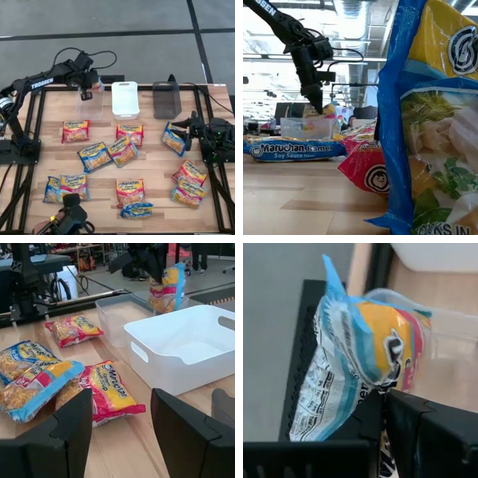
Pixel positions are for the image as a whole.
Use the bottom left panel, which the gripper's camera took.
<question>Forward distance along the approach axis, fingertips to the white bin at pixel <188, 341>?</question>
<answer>351 mm.</answer>
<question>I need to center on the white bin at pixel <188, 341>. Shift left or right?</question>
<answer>Right.</answer>
